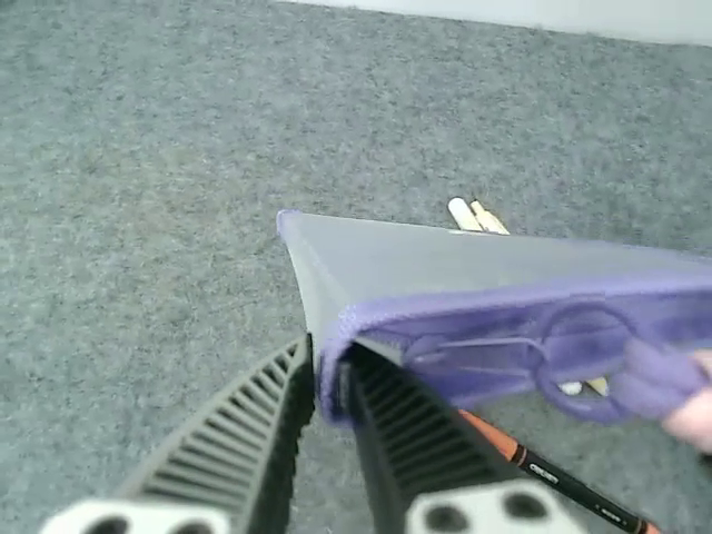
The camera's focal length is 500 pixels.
Is pixel x=289, y=305 in front of pixel x=179, y=475, as seen from the camera? Reply YES or NO. Answer: NO
In this picture, how far from the camera is pixel x=246, y=320? (Unit: centimetres) Answer: 29.6 cm
the depth at pixel x=36, y=372? (Unit: centimetres) Answer: 27.2 cm
Report the depth value at pixel x=680, y=47. (Unit: centimetres) Answer: 45.3 cm
